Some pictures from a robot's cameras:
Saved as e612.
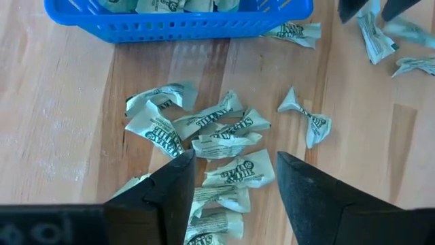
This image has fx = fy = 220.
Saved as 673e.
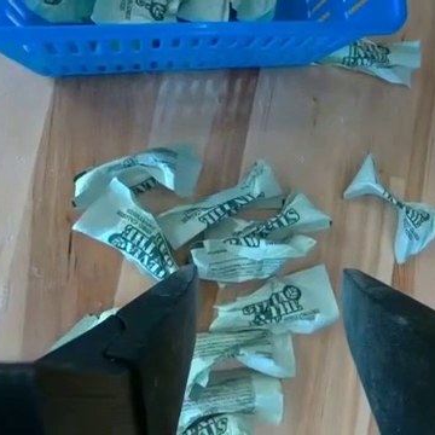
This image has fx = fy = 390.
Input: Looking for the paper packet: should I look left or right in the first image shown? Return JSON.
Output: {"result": "right"}
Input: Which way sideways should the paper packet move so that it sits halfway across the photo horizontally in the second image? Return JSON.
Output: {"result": "left"}
